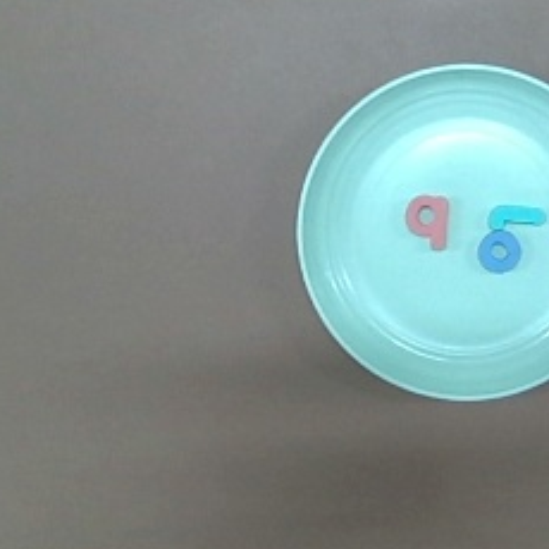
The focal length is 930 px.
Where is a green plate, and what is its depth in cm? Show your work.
Position in the image: (464, 211)
Endpoints: (467, 65), (467, 399)
Size in the image = 399 - 65 = 334 px
Actual size ≈ 19.6 cm
Depth = focal length × actual size / size in the image = 930 × 19.6 / 334 = 54.6 cm
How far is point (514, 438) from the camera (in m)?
0.576
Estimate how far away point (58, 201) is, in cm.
56.9
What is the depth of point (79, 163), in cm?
56.7
